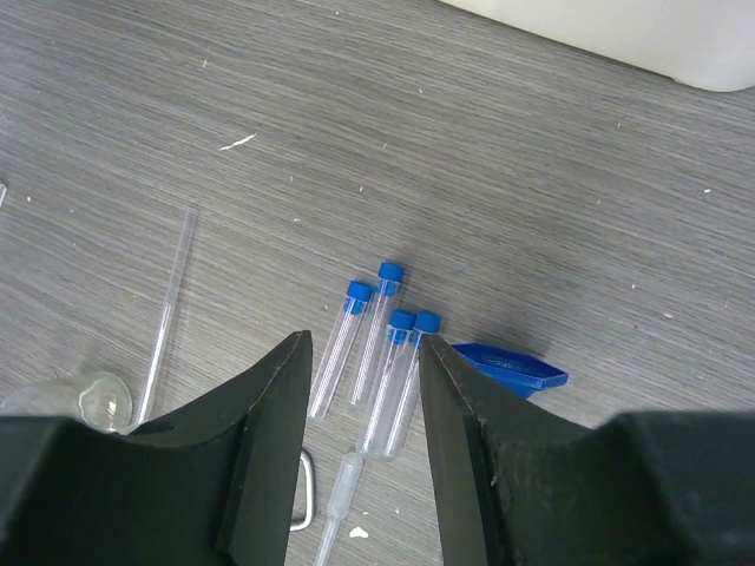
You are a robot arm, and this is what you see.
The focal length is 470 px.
**Sweeping your gaze up the frame from its lower edge, which would you notice first, the plastic pipette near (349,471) or the blue-capped test tube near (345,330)?
[A] the blue-capped test tube
[B] the plastic pipette**
[B] the plastic pipette

**If y coordinates were measured upward from the bottom edge of the photo, which of the blue-capped test tube or the plastic pipette would have the larger y?
[A] the plastic pipette
[B] the blue-capped test tube**
[B] the blue-capped test tube

